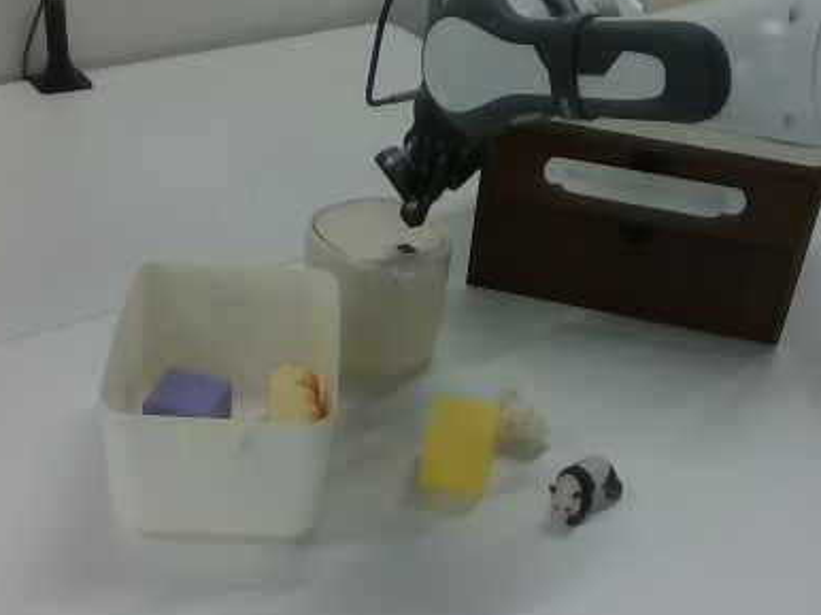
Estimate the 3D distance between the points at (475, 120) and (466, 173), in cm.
27.3
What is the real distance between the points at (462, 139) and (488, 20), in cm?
22.4
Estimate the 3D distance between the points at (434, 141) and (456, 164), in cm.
4.5
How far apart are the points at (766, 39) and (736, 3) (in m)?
0.03
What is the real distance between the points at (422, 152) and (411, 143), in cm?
1.2
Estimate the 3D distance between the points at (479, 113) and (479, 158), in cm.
27.5
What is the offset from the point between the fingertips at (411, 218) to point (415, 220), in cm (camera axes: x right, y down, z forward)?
0.4, 0.3, -1.3
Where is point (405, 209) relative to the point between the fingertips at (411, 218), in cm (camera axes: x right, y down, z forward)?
-0.6, -0.6, -2.1
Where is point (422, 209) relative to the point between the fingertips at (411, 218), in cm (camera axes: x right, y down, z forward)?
1.0, -0.6, -2.2
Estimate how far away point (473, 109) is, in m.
0.91
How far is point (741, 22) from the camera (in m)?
0.77
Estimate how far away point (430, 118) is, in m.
1.09
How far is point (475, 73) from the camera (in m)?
0.89
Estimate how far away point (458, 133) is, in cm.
109.3
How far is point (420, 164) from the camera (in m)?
1.14
